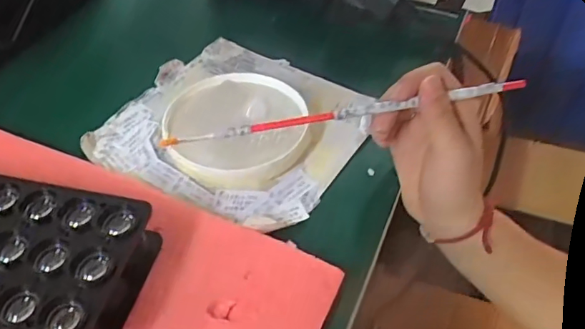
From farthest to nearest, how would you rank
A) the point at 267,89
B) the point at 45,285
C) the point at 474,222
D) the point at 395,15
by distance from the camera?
the point at 395,15 → the point at 267,89 → the point at 474,222 → the point at 45,285

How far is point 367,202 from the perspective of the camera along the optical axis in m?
0.378

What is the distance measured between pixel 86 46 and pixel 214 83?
0.680 feet

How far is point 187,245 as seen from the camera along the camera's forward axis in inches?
13.36

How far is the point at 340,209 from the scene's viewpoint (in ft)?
1.223

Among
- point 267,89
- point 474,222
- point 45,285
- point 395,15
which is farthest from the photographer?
point 395,15

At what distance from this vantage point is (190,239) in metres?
0.342

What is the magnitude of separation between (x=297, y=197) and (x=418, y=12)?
0.277 meters

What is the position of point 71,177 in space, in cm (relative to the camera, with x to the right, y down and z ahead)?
(-17.2, 1.0, 38.1)

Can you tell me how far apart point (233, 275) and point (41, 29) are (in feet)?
1.246

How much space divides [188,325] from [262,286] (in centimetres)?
5.1

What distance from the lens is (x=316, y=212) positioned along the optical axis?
0.367 m

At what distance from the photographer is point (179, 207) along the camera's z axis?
0.359m

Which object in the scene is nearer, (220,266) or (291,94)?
(220,266)

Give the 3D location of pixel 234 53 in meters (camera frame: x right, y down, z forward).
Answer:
(-0.060, -0.115, 0.507)

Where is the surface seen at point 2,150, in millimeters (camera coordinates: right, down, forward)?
(-234, -11, 396)

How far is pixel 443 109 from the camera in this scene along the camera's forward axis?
1.042ft

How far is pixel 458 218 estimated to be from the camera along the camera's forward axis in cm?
34.6

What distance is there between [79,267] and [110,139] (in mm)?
157

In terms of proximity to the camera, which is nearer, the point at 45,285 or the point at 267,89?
the point at 45,285

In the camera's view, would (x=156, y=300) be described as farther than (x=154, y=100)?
No

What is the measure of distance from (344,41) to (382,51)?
4.5 centimetres

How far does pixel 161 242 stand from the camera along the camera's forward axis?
1.106ft
